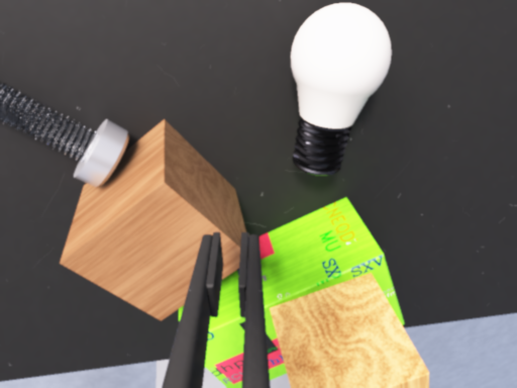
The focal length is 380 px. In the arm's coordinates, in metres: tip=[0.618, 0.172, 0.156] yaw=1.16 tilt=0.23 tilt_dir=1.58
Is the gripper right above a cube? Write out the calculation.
Cube: pixel (153, 223)
Where the gripper would land: (207, 126)
Error right in the image: about -0.028 m
Error up in the image: about -0.013 m
Image right, in the arm's axes = (cos(yaw), sin(yaw)) = (cos(1.16), sin(1.16)) = (0.399, 0.917)
Image up, in the arm's axes = (-sin(yaw), cos(yaw)) = (-0.917, 0.399)
Move = error right * image right + error up * image up = -0.028 * (0.399, 0.917) + (-0.013) * (-0.917, 0.399) = (0.001, -0.031) m
New position = tip + move = (0.618, 0.172) + (0.001, -0.031) = (0.619, 0.141) m
Length of the move = sqrt(0.001^2 + (-0.031)^2) = 0.031 m
Lined up (within 0.02 m)? 0.031 >= 0.02, so no
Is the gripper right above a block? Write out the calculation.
Block: pixel (346, 340)
Where the gripper would land: (207, 126)
Error right in the image: about 0.052 m
Error up in the image: about -0.074 m
Image right, in the arm's axes = (cos(yaw), sin(yaw)) = (cos(1.16), sin(1.16)) = (0.399, 0.917)
Image up, in the arm's axes = (-sin(yaw), cos(yaw)) = (-0.917, 0.399)
Move = error right * image right + error up * image up = 0.052 * (0.399, 0.917) + (-0.074) * (-0.917, 0.399) = (0.089, 0.018) m
New position = tip + move = (0.618, 0.172) + (0.089, 0.018) = (0.707, 0.190) m
Length of the move = sqrt(0.089^2 + 0.018^2) = 0.091 m
Lined up (within 0.02 m)? 0.091 >= 0.02, so no
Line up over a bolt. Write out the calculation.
Bolt: pixel (70, 137)
Where the gripper would land: (207, 126)
Error right in the image: about -0.060 m
Error up in the image: about 0.009 m (measured parallel to the ground, though from here the point appears below the landing spot)
Image right, in the arm's axes = (cos(yaw), sin(yaw)) = (cos(1.16), sin(1.16)) = (0.399, 0.917)
Image up, in the arm's axes = (-sin(yaw), cos(yaw)) = (-0.917, 0.399)
Move = error right * image right + error up * image up = -0.060 * (0.399, 0.917) + 0.009 * (-0.917, 0.399) = (-0.032, -0.051) m
New position = tip + move = (0.618, 0.172) + (-0.032, -0.051) = (0.586, 0.121) m
Length of the move = sqrt((-0.032)^2 + (-0.051)^2) = 0.060 m
Lined up before moving (within 0.02 m)? 0.060 >= 0.02, so no
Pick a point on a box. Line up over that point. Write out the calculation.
Box: pixel (293, 275)
Where the gripper would land: (207, 126)
Error right in the image: about 0.038 m
Error up in the image: about -0.075 m
Image right, in the arm's axes = (cos(yaw), sin(yaw)) = (cos(1.16), sin(1.16)) = (0.399, 0.917)
Image up, in the arm's axes = (-sin(yaw), cos(yaw)) = (-0.917, 0.399)
Move = error right * image right + error up * image up = 0.038 * (0.399, 0.917) + (-0.075) * (-0.917, 0.399) = (0.084, 0.005) m
New position = tip + move = (0.618, 0.172) + (0.084, 0.005) = (0.702, 0.177) m
Length of the move = sqrt(0.084^2 + 0.005^2) = 0.084 m
Lined up before moving (within 0.02 m)? 0.084 >= 0.02, so no
